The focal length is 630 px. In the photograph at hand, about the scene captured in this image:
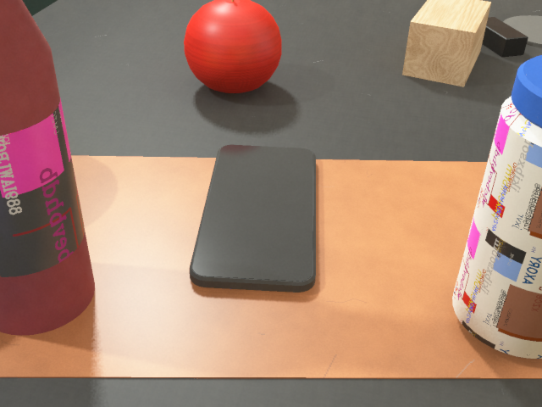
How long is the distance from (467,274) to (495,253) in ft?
0.096

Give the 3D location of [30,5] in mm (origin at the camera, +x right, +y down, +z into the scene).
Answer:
(-355, -293, 946)

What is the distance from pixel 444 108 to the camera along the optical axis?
1.803ft

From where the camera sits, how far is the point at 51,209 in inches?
11.63

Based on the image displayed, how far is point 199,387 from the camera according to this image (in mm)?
303

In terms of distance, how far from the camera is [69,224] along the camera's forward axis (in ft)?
1.019

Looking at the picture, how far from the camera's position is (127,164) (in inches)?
18.15

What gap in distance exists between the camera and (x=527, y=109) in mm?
259

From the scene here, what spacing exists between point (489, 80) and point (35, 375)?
0.476 metres

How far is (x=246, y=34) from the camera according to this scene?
51.0 centimetres

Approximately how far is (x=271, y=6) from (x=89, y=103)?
306 mm

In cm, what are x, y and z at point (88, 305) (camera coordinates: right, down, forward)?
(-9.9, 5.5, 34.5)

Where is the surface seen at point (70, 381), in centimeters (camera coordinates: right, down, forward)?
(-9.6, 8.5, 30.5)

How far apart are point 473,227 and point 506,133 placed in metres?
0.058

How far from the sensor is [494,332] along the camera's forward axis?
12.31 inches

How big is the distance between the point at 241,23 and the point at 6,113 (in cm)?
28.6

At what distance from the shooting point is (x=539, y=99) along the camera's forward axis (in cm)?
25.2

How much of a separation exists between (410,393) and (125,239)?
0.630 ft
